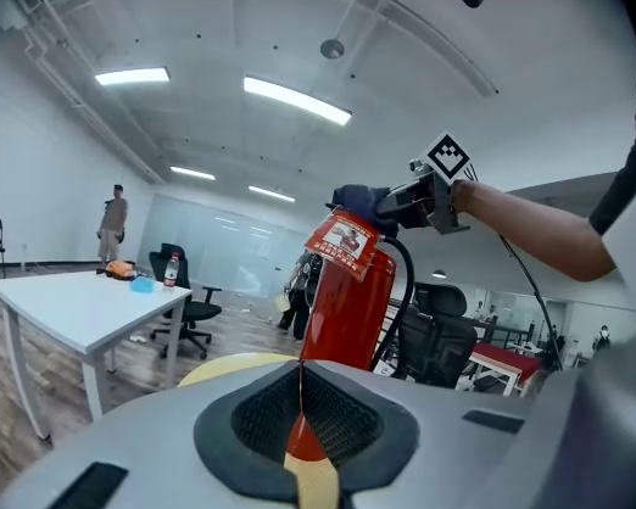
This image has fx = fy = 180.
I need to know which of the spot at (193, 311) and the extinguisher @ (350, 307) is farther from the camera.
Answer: That would be the spot at (193, 311).
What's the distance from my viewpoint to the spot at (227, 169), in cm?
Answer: It's roughly 502.0 centimeters from the lens.
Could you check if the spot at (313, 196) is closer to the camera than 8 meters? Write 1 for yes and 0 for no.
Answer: 1
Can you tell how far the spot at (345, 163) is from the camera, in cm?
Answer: 415.4 centimeters from the camera.
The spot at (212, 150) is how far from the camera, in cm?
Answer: Roughly 427.5 centimeters.
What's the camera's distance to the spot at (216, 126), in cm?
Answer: It's about 337.3 centimeters away.
